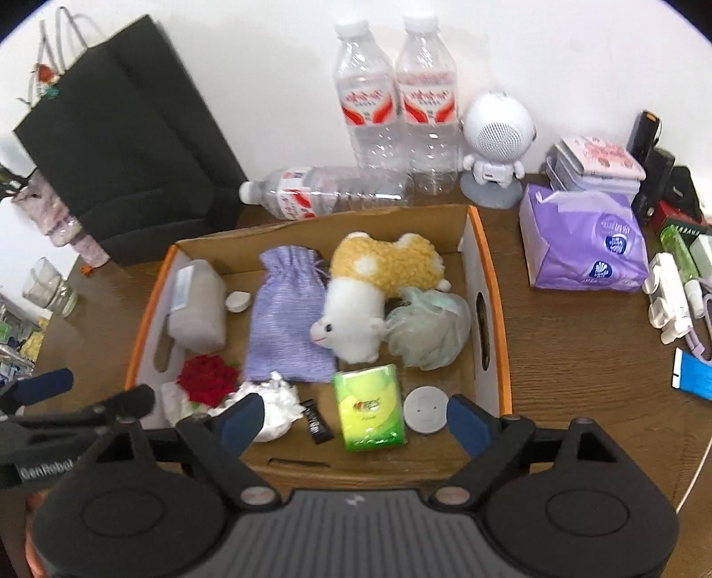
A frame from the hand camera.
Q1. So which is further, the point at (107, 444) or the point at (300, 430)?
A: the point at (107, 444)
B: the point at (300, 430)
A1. B

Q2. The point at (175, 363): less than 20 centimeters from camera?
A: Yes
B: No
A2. B

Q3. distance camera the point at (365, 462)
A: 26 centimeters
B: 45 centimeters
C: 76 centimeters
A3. A

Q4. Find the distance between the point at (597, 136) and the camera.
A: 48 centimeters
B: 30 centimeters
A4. B

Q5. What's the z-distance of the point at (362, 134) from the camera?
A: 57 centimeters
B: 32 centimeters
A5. B

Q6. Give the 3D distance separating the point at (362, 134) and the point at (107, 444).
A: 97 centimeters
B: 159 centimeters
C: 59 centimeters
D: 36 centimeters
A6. D

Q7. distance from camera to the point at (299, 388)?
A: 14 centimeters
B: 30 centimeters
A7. B

